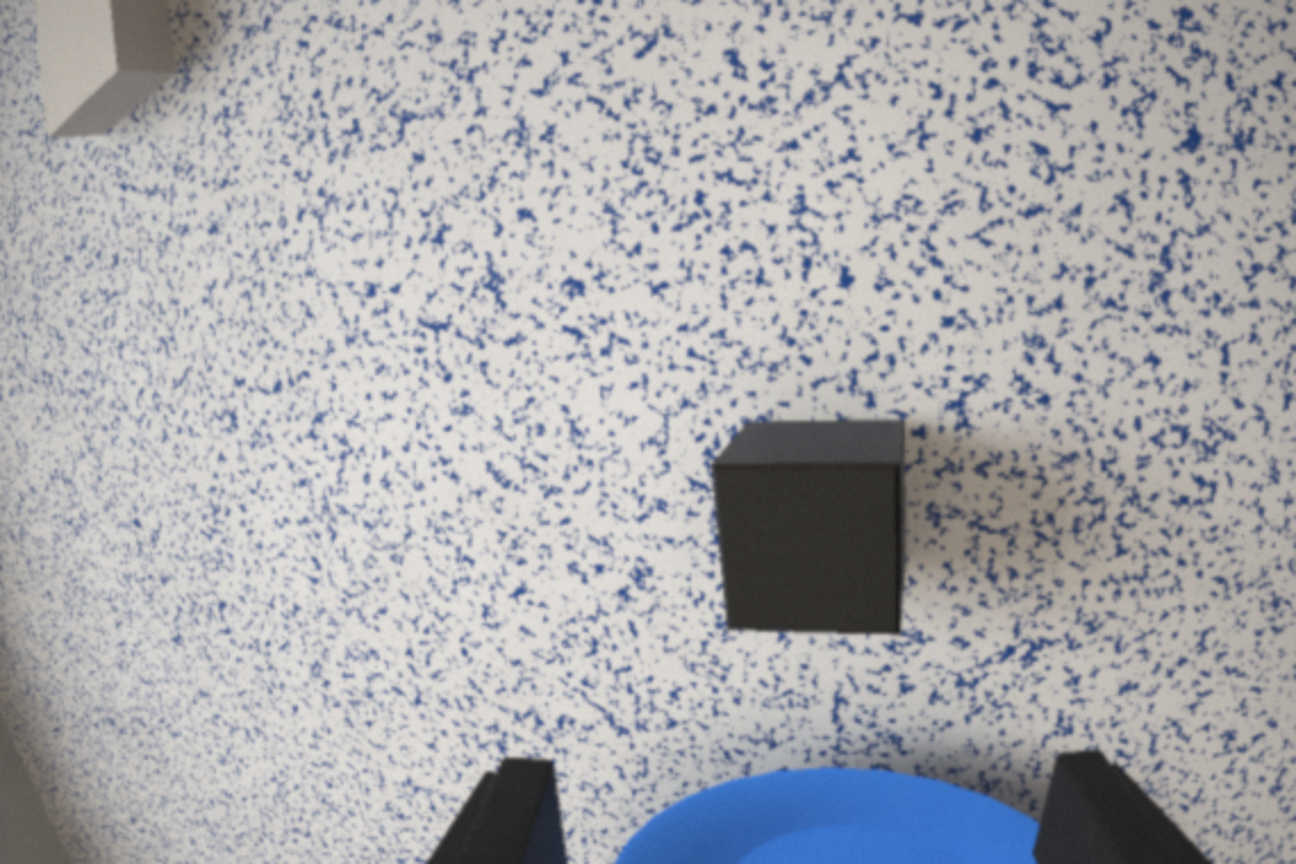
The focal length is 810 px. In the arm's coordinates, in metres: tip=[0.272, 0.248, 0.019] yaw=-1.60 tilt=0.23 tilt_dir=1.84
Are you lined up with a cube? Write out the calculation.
Cube: at (812, 526)
Spot straight below the gripper: (865, 545)
Error right in the picture: about -0.012 m
Error up in the picture: about 0.004 m
Picture right, in the arm's axes = (cos(yaw), sin(yaw)) = (cos(-1.60), sin(-1.60)) = (-0.029, -1.000)
Picture up, in the arm's axes = (-sin(yaw), cos(yaw)) = (1.000, -0.029)
Move = error right * picture right + error up * picture up = -0.012 * (-0.029, -1.000) + 0.004 * (1.000, -0.029) = (0.004, 0.012) m
New position = tip + move = (0.272, 0.248) + (0.004, 0.012) = (0.276, 0.260) m
Distance to move = sqrt(0.004^2 + 0.012^2) = 0.013 m
Lined up (within 0.02 m)? 0.013 < 0.02, so yes
